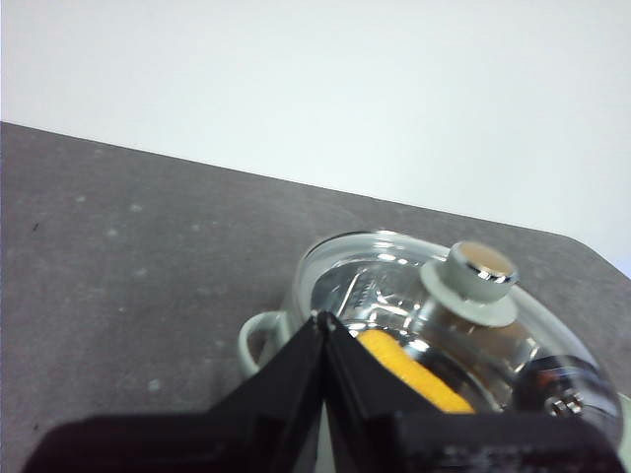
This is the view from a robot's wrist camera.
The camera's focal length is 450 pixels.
What's the forward offset of the knob near (480, 272) from the fingertips along the tool axis? Tell me briefly.
Answer:
Something like 0.145 m.
Tell me the sideways distance I'd have to cover to line up with the knob near (480, 272). Tell me briefly.
Answer:
0.100 m right.
